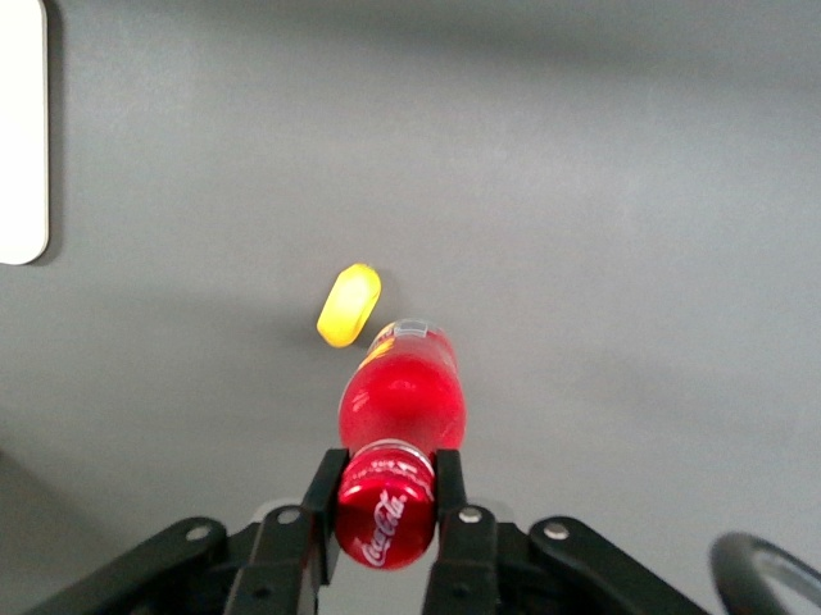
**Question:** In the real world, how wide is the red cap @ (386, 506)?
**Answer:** It's about 2.3 centimeters across.

